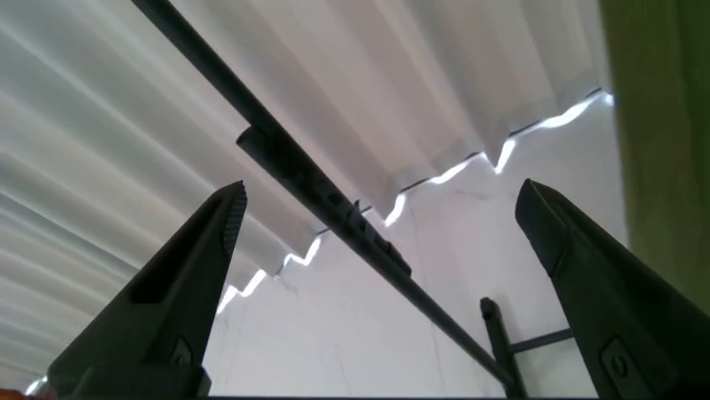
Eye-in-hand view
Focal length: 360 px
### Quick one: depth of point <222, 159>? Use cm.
That's 117.7 cm.

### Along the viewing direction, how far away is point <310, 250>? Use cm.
I'd estimate 144.3 cm.

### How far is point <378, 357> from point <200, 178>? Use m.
Just about 0.795 m.

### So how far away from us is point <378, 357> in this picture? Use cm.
About 94.5 cm from the camera.

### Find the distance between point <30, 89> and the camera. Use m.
Somewhere near 0.990 m.

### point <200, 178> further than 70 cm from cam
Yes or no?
yes

